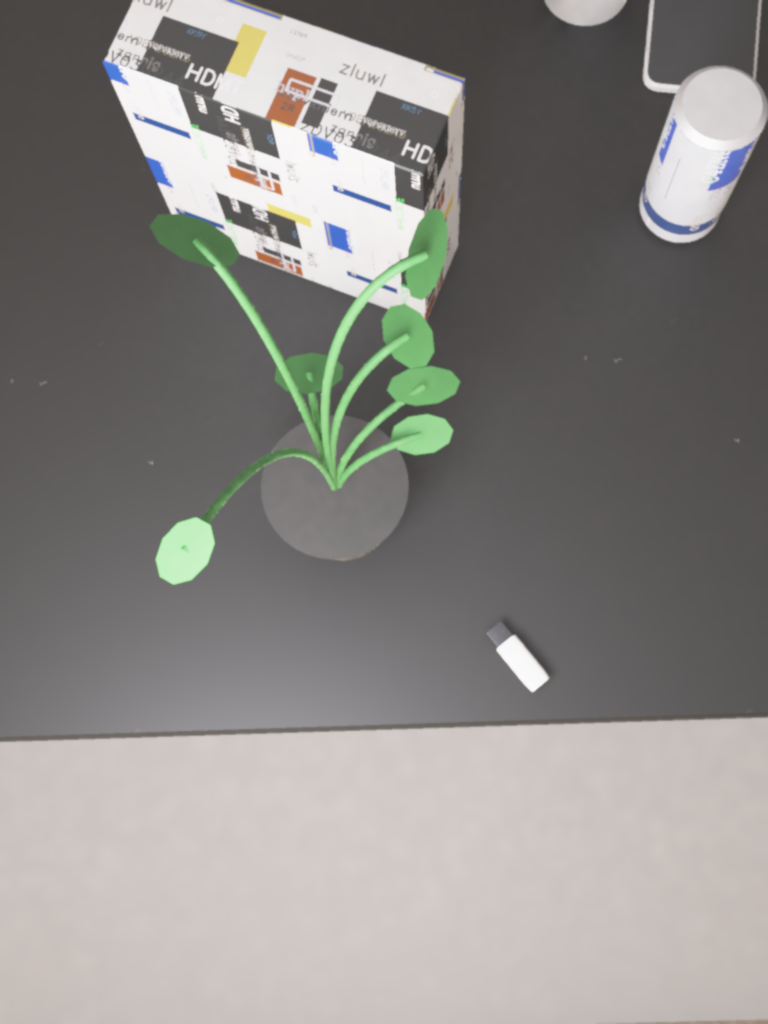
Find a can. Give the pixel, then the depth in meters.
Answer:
[702,152], 0.743 meters

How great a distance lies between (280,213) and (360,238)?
0.052 m

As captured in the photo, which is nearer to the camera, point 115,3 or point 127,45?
point 127,45

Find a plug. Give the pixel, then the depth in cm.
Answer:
(517, 656), 80.1 cm

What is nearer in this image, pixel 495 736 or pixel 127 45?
pixel 127 45

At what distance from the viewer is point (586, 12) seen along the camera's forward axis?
0.881 meters

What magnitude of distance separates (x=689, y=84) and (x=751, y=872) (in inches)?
44.88

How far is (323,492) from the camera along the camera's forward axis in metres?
0.758

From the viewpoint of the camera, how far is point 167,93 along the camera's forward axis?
68.0cm

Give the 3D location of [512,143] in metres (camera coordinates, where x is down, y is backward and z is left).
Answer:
(-0.249, -0.883, -0.087)

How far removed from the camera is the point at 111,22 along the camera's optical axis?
2.998 feet

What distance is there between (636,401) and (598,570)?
11.4 cm

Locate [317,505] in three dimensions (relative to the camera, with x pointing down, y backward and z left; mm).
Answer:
(-4, -756, 39)

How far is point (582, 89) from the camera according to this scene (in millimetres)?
890

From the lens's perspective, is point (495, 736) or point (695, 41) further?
point (495, 736)

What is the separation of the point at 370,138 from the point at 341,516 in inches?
8.44

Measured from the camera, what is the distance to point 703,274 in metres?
0.859

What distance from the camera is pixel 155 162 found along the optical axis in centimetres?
77.7

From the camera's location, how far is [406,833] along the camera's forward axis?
1.633m
